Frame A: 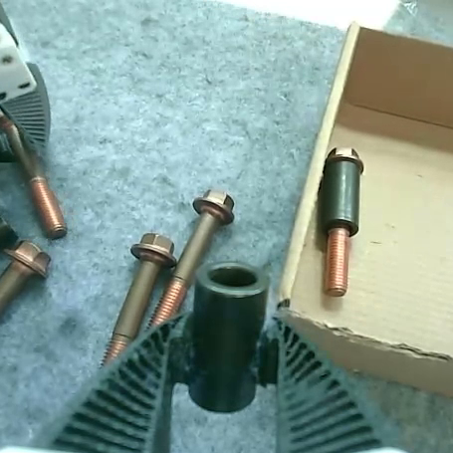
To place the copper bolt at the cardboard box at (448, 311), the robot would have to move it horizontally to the right in the image.
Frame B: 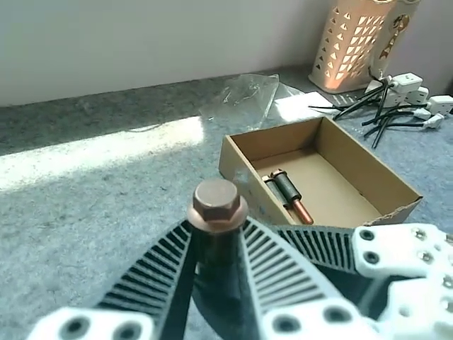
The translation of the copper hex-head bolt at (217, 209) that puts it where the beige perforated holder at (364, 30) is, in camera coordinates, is 22.7 cm right, 24.1 cm up and 41.8 cm forward.
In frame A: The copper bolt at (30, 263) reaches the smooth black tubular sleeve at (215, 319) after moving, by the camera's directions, 8.3 cm right, 0.9 cm down and 8.3 cm back.
